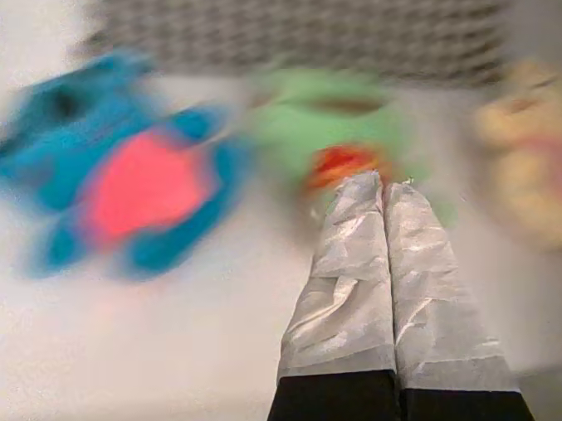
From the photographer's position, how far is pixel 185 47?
52.1 cm

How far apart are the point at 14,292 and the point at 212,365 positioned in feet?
0.459

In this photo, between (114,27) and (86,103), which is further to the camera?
(114,27)

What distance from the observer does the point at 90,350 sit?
1.142 feet

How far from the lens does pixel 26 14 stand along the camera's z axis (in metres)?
0.551

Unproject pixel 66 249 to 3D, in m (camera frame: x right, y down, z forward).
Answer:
(-0.145, 0.027, 0.381)

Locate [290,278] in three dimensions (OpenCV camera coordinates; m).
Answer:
(0.008, 0.050, 0.393)

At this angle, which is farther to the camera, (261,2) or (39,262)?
(261,2)

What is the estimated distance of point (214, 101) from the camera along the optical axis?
50.5 centimetres

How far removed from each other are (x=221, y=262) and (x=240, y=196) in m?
0.063

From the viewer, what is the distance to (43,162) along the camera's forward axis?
370 millimetres

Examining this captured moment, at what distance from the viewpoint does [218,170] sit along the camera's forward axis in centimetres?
37.8

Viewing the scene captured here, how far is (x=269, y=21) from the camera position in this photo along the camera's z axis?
0.502 meters

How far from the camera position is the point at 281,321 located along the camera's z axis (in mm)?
371

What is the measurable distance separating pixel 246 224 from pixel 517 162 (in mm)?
223

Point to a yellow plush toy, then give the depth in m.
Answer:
(554, 153), 0.412 m

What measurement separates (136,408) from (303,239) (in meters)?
0.166
